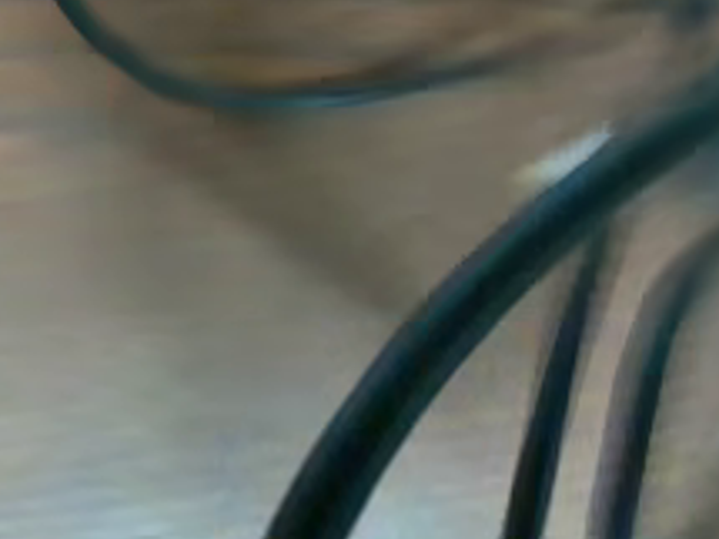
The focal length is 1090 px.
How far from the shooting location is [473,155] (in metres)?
0.270

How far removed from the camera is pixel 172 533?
0.250 metres

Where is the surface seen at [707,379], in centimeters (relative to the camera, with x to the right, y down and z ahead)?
(8.2, 2.7, 27.2)

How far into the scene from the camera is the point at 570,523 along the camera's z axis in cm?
26.3

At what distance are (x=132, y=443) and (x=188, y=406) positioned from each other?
0.016 m

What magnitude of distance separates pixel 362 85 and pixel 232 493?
4.05 inches

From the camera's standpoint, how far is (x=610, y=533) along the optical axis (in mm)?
264

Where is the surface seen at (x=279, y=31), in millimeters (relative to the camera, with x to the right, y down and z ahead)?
(-20, -58, 266)

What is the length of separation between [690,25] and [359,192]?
0.305 ft

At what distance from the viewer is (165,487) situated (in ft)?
0.823

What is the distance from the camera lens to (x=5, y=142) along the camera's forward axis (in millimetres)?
254

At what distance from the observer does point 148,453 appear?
251 millimetres

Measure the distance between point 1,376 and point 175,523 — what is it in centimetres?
5.4

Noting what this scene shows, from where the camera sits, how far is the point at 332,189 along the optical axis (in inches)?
10.40

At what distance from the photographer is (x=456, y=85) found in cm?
27.1

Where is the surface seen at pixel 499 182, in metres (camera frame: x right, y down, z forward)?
(0.033, -0.021, 0.269)
